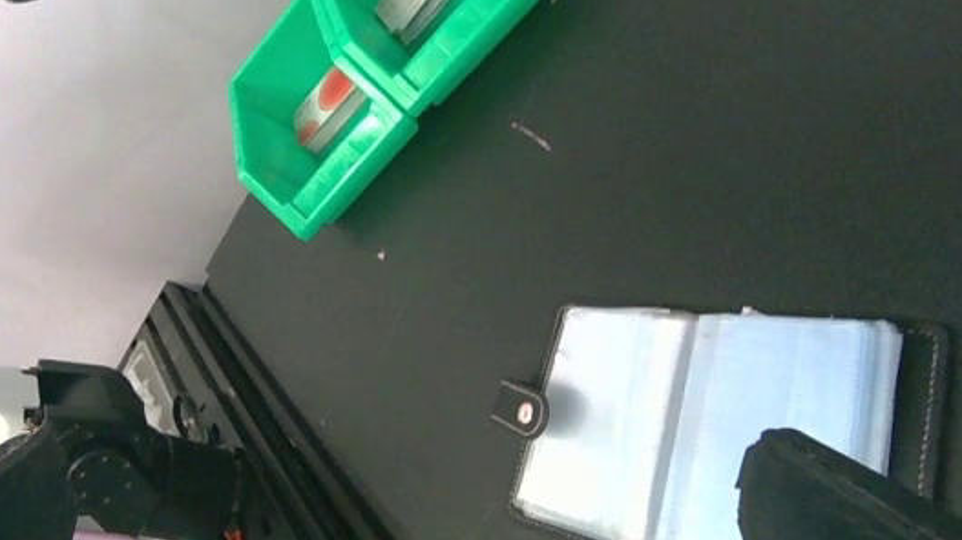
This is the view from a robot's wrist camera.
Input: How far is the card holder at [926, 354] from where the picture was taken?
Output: 9.0 in
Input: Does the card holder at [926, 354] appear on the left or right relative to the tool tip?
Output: right
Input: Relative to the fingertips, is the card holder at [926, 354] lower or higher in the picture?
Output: higher
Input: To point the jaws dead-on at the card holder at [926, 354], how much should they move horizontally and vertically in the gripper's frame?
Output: 6.7 in to the right, 2.6 in down
